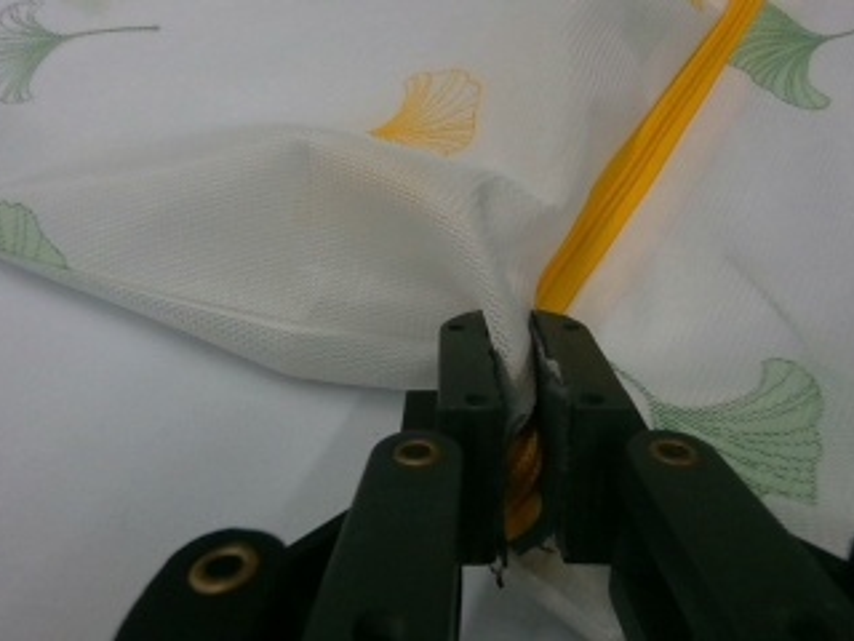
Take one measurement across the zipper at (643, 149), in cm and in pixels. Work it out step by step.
Physical size ≈ 1.2 cm
Endpoints: (629, 140), (666, 165)
Apparent size = sqrt((666 - 629)^2 + (165 - 140)^2) = 45 px
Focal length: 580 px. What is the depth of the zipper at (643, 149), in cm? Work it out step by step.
Distance from the camera = focal length * physical size / apparent size = 580 * 1.2 / 45 = 15.5 cm
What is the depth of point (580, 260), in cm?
13.0
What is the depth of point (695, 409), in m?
0.11
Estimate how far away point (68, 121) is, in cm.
17.2
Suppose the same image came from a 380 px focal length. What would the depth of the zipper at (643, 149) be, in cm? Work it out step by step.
Distance from the camera = focal length * physical size / apparent size = 380 * 1.2 / 45 = 10.1 cm
